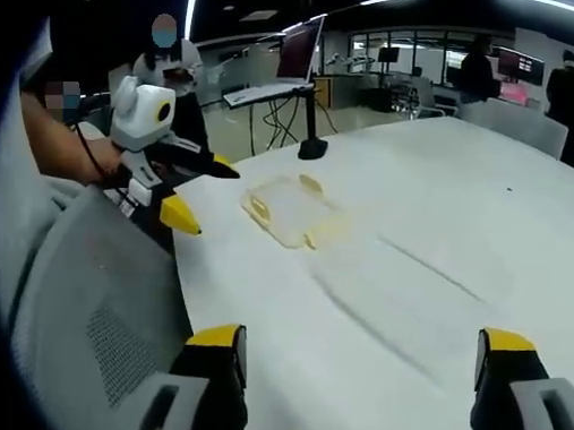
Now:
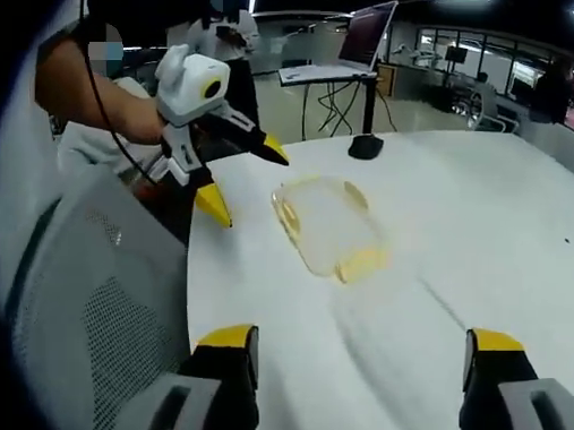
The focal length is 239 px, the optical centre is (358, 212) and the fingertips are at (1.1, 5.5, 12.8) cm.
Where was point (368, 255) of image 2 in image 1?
[330, 226]
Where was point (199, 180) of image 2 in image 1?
[162, 193]
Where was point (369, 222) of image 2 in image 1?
[327, 202]
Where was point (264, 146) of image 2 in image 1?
[214, 163]
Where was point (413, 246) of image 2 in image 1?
[369, 214]
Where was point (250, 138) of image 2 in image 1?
[201, 158]
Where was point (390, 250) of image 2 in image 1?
[350, 221]
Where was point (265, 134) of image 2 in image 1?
[213, 153]
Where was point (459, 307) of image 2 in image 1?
[426, 256]
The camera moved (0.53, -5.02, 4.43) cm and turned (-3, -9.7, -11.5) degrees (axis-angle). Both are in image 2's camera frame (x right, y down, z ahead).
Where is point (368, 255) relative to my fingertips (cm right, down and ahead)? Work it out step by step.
In image 1: (330, 226)
Lens distortion: small
Without the rotation = (330, 226) rotated by (3, 9.7, 11.5) degrees = (369, 212)
Shift in y = 212 - 255 = -43 px
Pixels from centre = 212 - 212 = 0 px
Depth = (focal length * move down - pixels from centre * move ahead) / shift = (239 * (-5.02) - 0 * 4.43) / (-43) = (-1199.78 - 0) / (-43) = -1199.78 / (-43) = 27.9 cm
Right of the camera = (x - centre x) * depth / focal length = (368 - 358) * 27.9 / 239 = 1.2 cm
Down from the camera = (y - centre y) * depth / focal length = (255 - 212) * 27.9 / 239 = 5.0 cm
From the fingertips = (right, down, depth) - fingertips = (1.2, 5.0, 27.9) - (1.1, 5.5, 12.8) = (0.1, -0.5, 15.1) cm
Between the fingers? no
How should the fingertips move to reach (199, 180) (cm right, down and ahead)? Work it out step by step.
In image 1: (162, 193)
Lens distortion: too large to triangulate
Depth ≈ 20.5 cm
Right of the camera ≈ -16.3 cm
Down from the camera ≈ -3.3 cm
From the fingertips = (right, down, depth) - fingertips = (-16.3, -3.3, 20.5) - (1.1, 5.5, 12.8) = (-17.4, -8.8, 7.7) cm
Between the fingers? no
